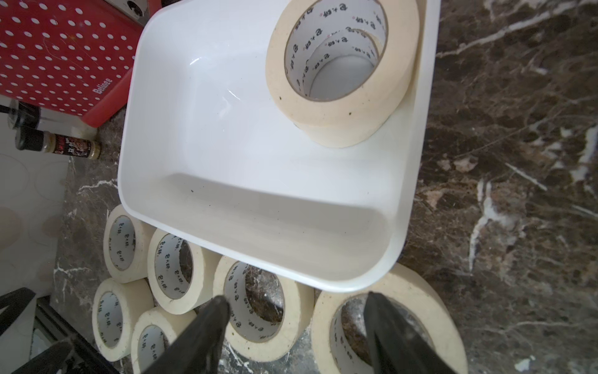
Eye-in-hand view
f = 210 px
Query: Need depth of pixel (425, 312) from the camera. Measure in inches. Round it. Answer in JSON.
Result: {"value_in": 6}
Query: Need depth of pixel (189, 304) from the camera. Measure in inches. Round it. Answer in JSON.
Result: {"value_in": 10}
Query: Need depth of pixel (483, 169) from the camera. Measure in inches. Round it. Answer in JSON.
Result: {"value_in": 7}
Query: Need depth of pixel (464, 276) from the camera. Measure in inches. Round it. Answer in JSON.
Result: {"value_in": 7}
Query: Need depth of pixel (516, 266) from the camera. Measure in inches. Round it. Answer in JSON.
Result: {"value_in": 6}
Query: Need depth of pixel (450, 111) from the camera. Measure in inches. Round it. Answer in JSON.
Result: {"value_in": 7}
